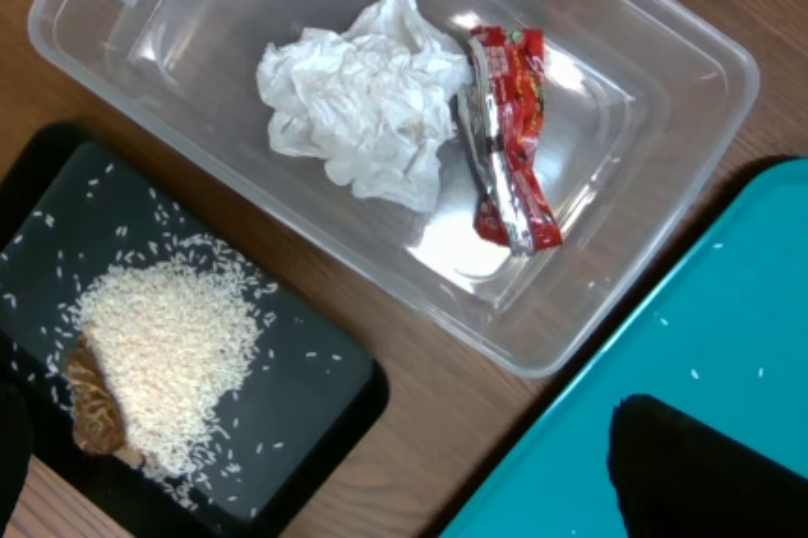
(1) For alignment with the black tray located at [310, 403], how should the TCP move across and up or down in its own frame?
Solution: left by 0.9 cm and down by 22.9 cm
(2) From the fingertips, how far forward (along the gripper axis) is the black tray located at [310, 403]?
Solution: 23.6 cm
